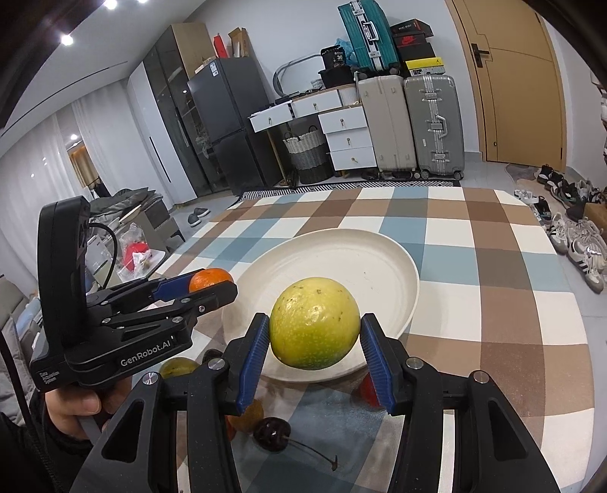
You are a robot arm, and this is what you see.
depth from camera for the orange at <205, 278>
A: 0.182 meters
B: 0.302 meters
A
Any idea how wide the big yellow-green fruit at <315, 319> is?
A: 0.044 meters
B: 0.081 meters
A
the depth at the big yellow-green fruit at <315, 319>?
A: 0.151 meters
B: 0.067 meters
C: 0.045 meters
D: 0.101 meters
D
